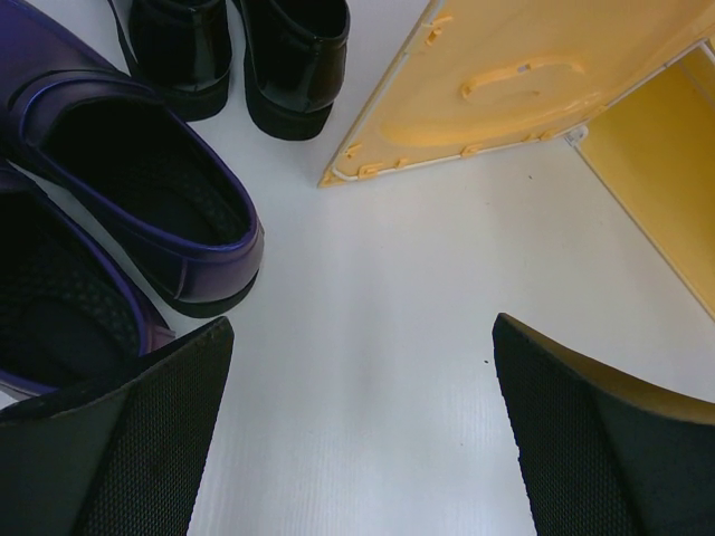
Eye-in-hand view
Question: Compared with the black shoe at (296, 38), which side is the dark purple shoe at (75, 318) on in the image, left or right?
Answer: left

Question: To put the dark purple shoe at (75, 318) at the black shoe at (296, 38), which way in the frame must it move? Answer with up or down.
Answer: up

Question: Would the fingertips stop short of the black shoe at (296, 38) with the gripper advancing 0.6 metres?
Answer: Nope

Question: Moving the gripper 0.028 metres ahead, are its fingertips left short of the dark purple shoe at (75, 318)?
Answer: Yep

